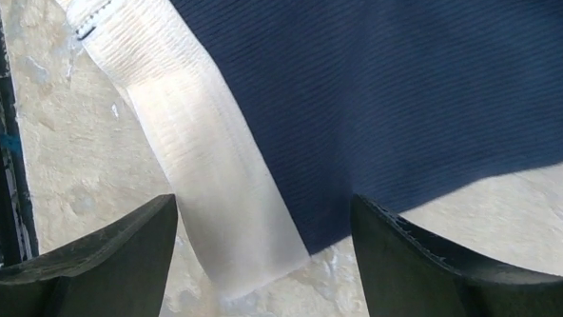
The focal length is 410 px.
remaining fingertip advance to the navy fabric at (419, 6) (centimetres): 3.6
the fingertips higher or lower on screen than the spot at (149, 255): higher
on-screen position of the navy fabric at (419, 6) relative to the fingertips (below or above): above
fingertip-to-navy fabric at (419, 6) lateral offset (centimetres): right: 5.3
